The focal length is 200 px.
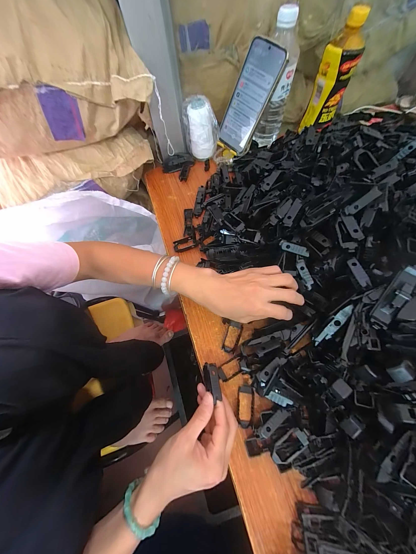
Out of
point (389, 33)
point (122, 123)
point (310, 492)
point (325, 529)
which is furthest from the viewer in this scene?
point (389, 33)

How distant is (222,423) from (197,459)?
0.135 ft

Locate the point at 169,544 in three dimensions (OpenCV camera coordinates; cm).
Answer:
(-8.6, 59.4, 45.7)

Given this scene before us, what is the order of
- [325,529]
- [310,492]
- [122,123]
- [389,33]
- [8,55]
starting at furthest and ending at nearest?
[389,33], [122,123], [8,55], [310,492], [325,529]

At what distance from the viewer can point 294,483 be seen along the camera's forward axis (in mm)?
240

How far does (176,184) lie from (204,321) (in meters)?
0.33

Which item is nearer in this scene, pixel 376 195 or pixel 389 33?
pixel 376 195

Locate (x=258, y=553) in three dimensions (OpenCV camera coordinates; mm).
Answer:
(54, 293, 218)

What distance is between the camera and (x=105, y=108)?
35.8 cm

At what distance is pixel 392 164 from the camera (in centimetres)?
26.4

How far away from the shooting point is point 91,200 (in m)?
0.43

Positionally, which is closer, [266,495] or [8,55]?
[266,495]

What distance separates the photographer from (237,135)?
1.354ft

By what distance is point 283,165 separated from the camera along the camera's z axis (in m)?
0.33

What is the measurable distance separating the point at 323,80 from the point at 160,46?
0.33 metres

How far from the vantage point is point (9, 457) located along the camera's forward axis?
163 millimetres

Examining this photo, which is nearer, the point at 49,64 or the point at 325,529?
the point at 325,529

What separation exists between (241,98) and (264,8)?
0.16 metres

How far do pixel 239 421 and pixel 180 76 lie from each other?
2.062 feet

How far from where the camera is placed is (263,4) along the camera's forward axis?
0.35 metres

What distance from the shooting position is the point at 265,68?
1.104 feet

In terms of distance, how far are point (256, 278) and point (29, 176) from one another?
55.9 centimetres

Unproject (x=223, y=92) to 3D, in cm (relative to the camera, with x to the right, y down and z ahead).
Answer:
(3.7, -43.0, 44.1)
